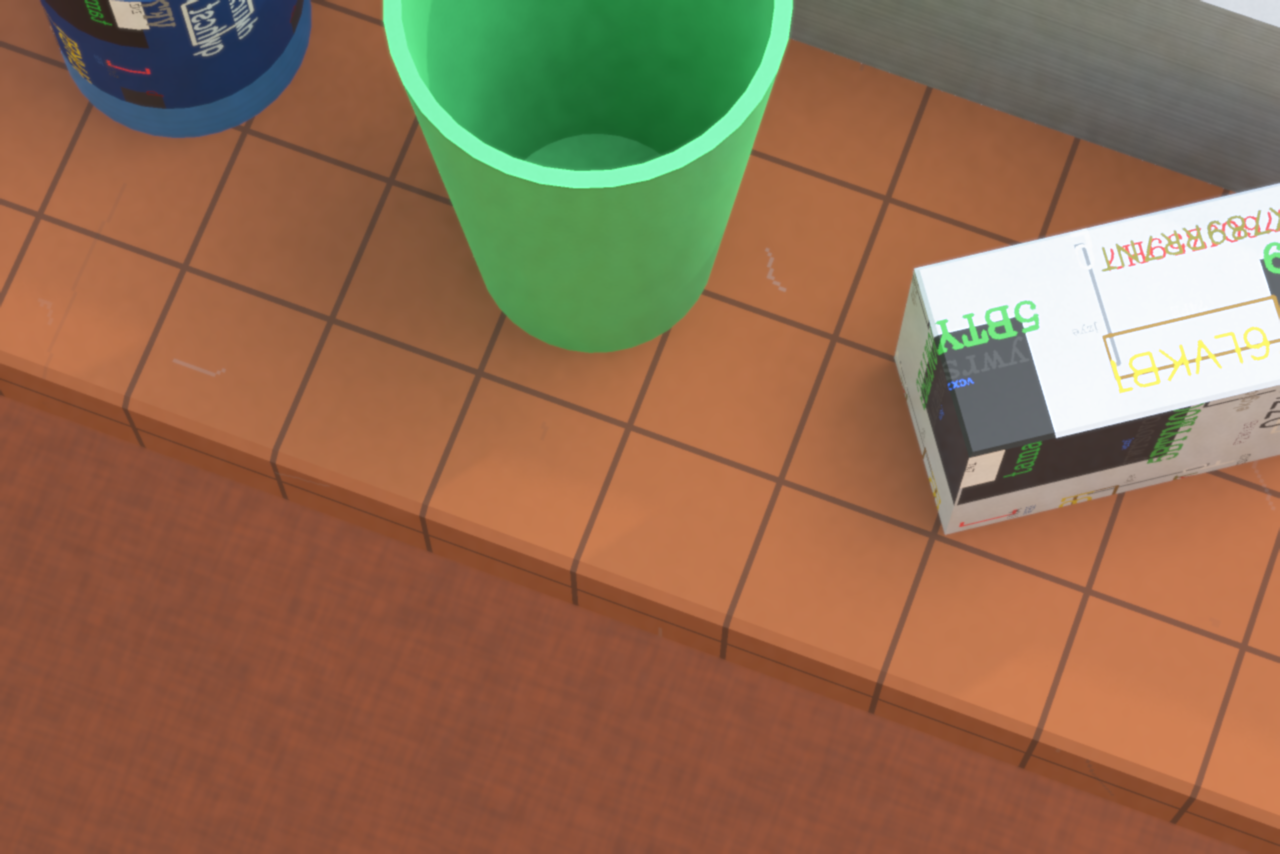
- Give me the range from the camera to pixel (1175,242). Roughly is fine. Write numbers in words.
- sixty-one centimetres
- In this picture, how far from the camera is the cup near (590,115)? Roughly is fine. Write numbers in words.
- sixty-six centimetres
- Pixel (655,230) further away than pixel (162,835)? (Y/N)
- N
